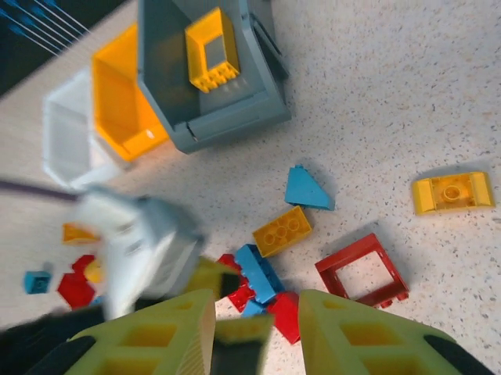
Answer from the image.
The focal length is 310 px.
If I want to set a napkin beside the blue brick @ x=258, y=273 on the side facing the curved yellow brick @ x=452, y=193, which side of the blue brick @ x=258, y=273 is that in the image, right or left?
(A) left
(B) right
(B) right
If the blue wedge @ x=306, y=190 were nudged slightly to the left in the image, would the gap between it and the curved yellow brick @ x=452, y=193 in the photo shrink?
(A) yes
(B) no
(B) no
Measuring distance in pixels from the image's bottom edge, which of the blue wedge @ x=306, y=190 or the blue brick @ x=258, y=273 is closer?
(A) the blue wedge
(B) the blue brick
(B) the blue brick
